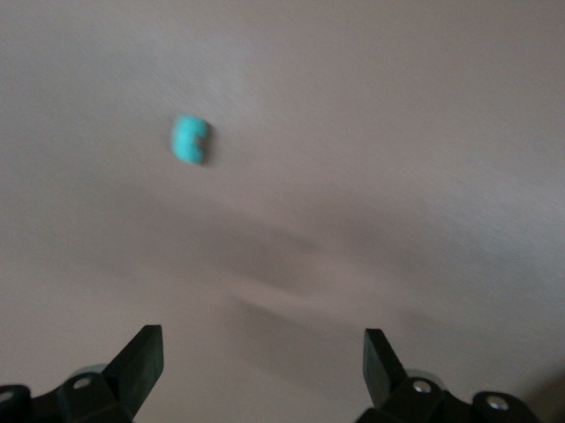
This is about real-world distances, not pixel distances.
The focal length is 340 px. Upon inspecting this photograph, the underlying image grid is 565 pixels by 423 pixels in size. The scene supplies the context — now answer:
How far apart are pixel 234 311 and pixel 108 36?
6.83 inches

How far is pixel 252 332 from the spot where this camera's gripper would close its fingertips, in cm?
4.8

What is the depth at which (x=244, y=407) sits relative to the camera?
219 mm

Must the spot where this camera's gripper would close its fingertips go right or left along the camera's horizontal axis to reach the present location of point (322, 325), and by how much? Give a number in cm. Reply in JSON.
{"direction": "right", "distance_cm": 3.3}

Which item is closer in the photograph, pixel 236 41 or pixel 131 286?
pixel 236 41

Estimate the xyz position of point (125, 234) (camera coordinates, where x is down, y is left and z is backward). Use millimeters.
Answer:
(12, 96, -206)

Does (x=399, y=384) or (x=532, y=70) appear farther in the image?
(x=532, y=70)

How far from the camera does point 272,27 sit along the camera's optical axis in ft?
0.598

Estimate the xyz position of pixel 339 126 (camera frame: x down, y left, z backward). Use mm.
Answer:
(-49, -30, -188)

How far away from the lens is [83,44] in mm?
190

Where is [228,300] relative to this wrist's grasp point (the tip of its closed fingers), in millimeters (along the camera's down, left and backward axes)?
(-10, 24, -44)

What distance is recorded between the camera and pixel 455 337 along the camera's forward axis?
203mm

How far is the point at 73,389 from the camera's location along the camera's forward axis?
10.4 cm

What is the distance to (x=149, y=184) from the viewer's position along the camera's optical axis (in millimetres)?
200

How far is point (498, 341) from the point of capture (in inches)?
7.93

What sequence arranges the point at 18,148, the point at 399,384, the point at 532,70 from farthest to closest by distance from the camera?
1. the point at 18,148
2. the point at 532,70
3. the point at 399,384

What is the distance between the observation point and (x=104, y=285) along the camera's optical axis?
212mm

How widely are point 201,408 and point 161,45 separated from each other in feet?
0.731

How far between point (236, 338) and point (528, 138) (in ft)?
0.663

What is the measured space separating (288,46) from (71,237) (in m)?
0.171

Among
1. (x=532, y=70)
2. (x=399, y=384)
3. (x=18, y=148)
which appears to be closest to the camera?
(x=399, y=384)

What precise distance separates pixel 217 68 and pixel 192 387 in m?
0.196

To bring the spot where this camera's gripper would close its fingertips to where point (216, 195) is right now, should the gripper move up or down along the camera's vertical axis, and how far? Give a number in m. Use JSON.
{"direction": "up", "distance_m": 0.074}

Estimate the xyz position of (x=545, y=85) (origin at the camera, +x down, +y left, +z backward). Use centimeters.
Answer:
(-6.8, -13.6, -17.8)

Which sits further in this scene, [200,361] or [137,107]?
[200,361]

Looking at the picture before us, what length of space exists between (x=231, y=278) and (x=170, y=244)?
0.137 feet

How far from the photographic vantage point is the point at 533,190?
0.187 meters
